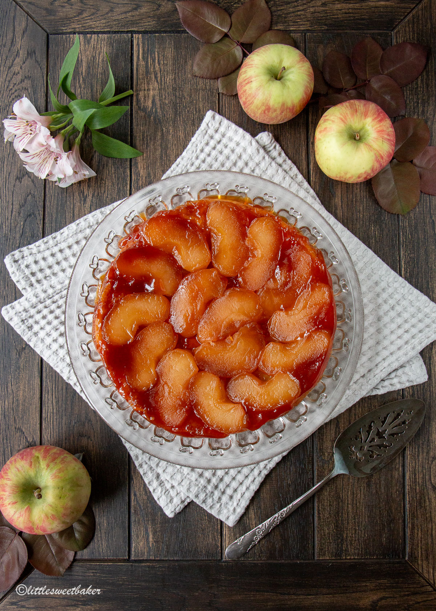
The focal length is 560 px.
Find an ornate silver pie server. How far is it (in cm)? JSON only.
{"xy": [351, 458], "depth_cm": 57.3}
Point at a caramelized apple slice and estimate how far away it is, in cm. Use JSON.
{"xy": [174, 385], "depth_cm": 46.7}
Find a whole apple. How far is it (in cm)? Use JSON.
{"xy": [354, 141], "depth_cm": 55.3}
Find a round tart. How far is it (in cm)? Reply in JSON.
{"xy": [216, 317], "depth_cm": 46.9}
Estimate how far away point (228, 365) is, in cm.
46.8
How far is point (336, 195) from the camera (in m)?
0.595
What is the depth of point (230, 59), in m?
0.591
